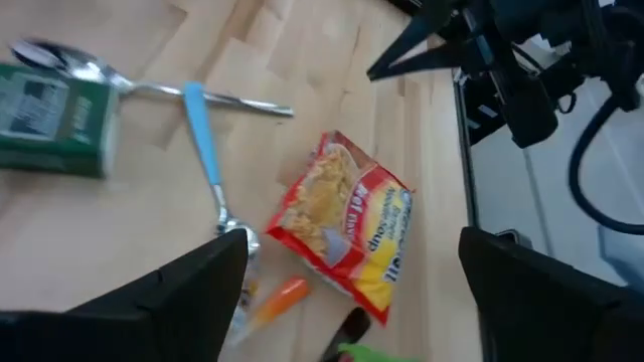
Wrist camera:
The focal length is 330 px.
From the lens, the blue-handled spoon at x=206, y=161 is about 246 mm away.
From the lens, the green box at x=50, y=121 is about 184 mm away.
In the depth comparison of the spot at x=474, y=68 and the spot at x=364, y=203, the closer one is the spot at x=474, y=68.
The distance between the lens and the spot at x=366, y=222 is 251 mm.
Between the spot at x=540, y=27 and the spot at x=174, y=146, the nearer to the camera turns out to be the spot at x=540, y=27.
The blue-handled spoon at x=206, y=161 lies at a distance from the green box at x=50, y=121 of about 93 mm.
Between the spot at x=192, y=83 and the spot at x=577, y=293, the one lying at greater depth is the spot at x=192, y=83.
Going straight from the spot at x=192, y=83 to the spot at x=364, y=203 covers 169 mm.
